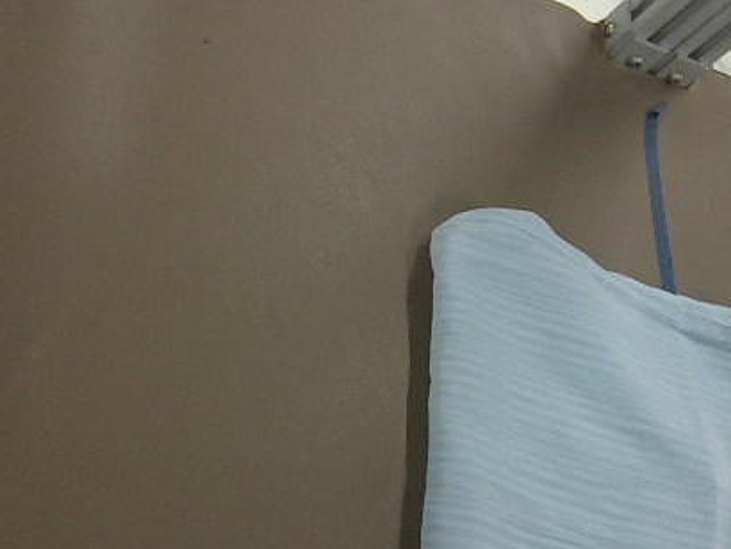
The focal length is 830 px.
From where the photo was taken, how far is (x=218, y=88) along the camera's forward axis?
39.2cm

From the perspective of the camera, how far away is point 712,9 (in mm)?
491

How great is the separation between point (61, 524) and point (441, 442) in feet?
0.528

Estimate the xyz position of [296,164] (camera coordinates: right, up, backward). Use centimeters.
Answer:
(-3.3, 5.2, -39.5)

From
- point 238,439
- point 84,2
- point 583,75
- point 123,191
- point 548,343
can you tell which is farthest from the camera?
point 583,75

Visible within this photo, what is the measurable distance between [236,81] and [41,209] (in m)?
0.119

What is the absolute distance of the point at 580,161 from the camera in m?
0.486

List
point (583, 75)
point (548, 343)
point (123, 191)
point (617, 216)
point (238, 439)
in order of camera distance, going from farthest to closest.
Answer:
point (583, 75) > point (617, 216) > point (548, 343) > point (123, 191) > point (238, 439)

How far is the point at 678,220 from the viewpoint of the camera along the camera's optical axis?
501 mm

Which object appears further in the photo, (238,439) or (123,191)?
(123,191)

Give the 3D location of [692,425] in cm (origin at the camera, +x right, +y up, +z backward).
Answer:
(16.8, -7.8, -43.8)

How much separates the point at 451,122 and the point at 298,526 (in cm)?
23.5

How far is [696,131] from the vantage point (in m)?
0.546

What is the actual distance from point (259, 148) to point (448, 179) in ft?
0.342

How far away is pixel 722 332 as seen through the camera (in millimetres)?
476

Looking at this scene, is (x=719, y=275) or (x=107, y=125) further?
(x=719, y=275)

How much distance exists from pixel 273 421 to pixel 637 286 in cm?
22.6

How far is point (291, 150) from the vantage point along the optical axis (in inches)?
15.61

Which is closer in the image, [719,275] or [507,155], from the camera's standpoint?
[507,155]

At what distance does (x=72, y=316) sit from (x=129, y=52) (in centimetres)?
13.4

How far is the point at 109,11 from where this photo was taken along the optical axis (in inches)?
15.05

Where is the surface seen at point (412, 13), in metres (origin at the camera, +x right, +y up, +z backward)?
(0.027, 0.149, -0.474)

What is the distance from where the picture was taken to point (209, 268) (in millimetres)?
351
